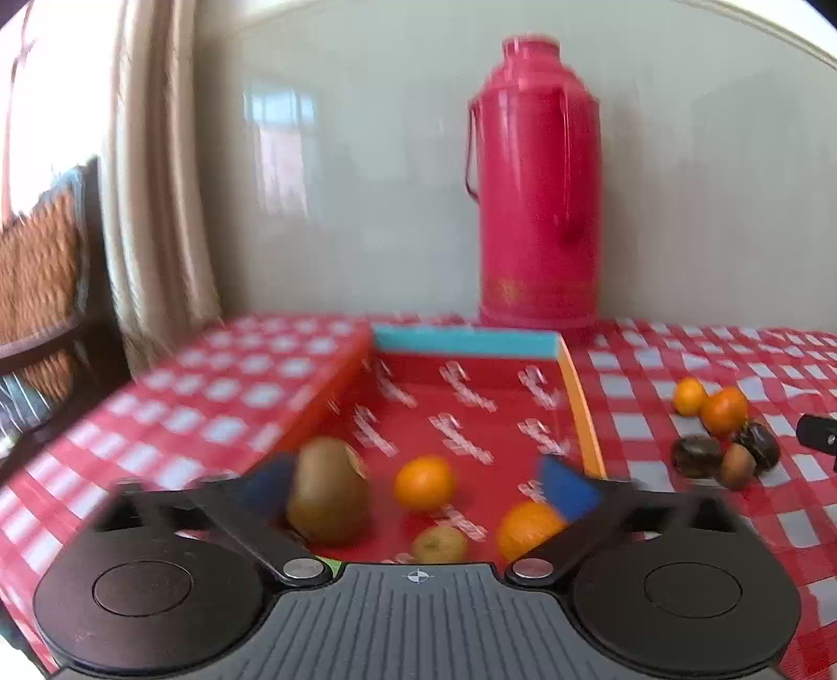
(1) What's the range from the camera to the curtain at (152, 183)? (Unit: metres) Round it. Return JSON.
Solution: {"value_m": 0.49}
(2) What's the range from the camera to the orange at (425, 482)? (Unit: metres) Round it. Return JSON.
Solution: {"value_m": 0.20}
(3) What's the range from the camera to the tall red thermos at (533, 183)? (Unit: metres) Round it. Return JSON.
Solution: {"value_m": 0.34}
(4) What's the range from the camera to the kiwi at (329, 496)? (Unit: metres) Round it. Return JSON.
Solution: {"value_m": 0.18}
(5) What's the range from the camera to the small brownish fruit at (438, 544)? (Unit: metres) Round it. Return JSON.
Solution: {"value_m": 0.17}
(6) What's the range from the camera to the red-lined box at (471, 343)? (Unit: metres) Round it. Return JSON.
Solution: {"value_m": 0.33}
